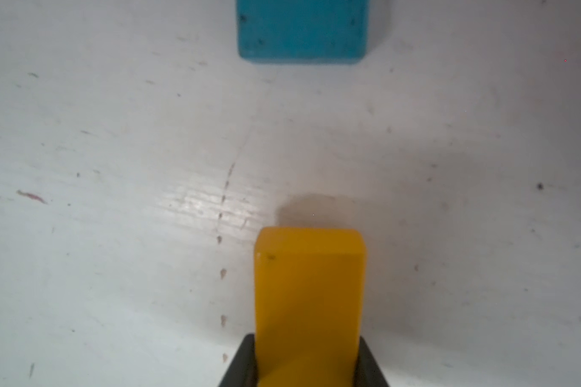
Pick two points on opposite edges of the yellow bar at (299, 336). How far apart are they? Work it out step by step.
Real size ~ 2.8 cm
Endpoints: (255, 336), (359, 336)
Size in pixels = 359 - 255 = 104 px
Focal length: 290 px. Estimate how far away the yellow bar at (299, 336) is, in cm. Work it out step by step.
Distance from the camera = focal length * real size / size in pixels = 290 * 2.8 / 104 = 7.8 cm
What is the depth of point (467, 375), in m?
0.102
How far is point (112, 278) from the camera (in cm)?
10.2
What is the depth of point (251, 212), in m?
0.091
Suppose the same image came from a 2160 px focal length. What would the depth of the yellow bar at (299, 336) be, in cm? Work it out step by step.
Distance from the camera = focal length * real size / size in pixels = 2160 * 2.8 / 104 = 58.2 cm
